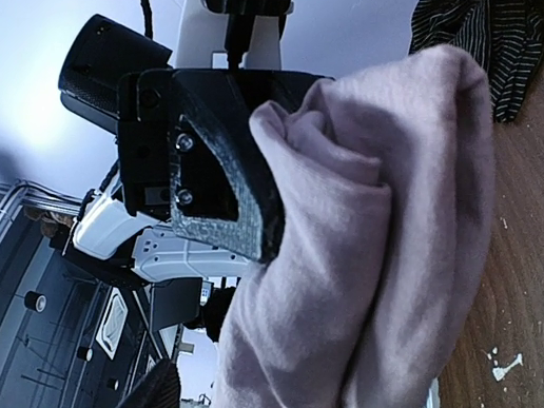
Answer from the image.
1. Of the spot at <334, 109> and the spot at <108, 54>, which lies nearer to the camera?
The spot at <334, 109>, I think.
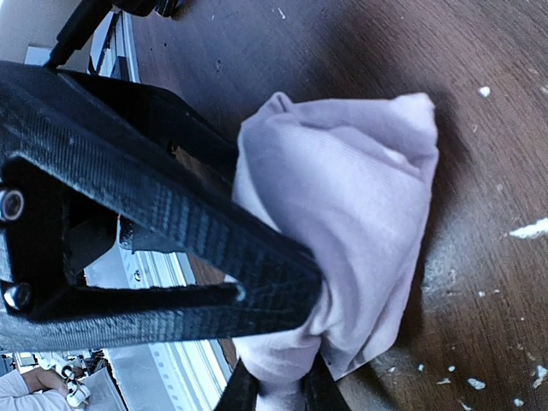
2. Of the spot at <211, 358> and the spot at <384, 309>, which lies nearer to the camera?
The spot at <384, 309>, I think.
